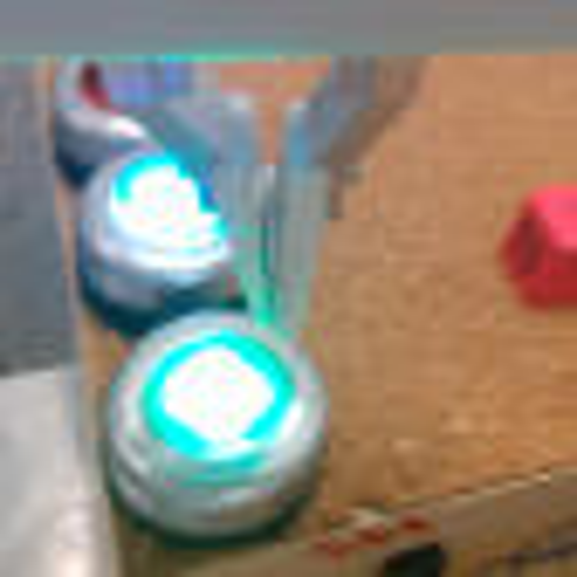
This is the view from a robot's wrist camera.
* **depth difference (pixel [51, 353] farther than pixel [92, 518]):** 86.0 cm.
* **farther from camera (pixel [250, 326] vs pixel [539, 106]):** Pixel [539, 106].
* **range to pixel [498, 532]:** 30.0 cm.
